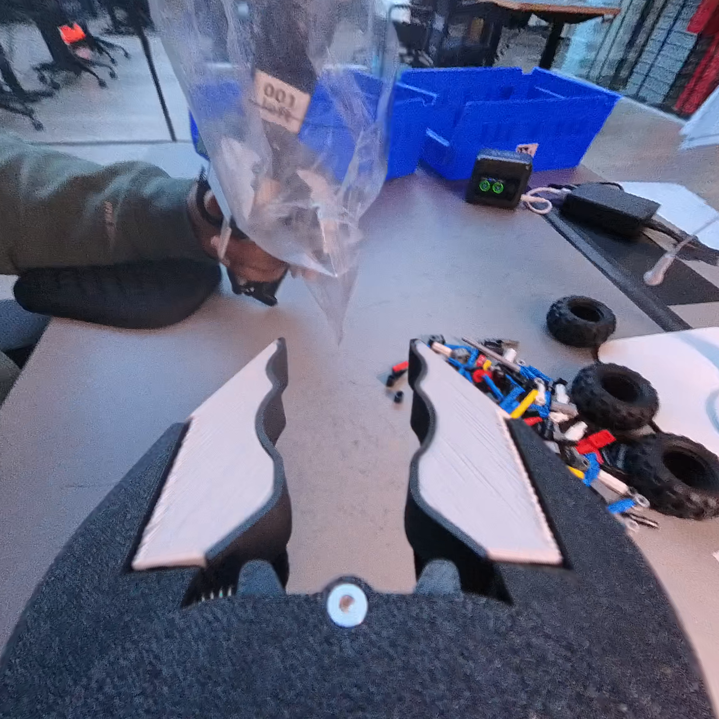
Please tell me the depth of the surface at <408, 235> as seen from the camera. 0.459m
Does the surface at <589, 120> fall at a range of less than 0.3m from the camera? (yes/no) no
What distance separates the surface at <493, 492> from the camera? 0.073m
Please estimate how far the surface at <589, 120> lies from the surface at <474, 255>. 0.377m
Say the depth of the surface at <269, 513>. 0.067m
What's the straight distance from the surface at <381, 238> over to the surface at <493, 492>? 0.417m
what depth is the surface at <423, 216> at 0.498m
Judge whether the surface at <474, 255> lies more than 0.2m away from the camera. (yes/no) yes
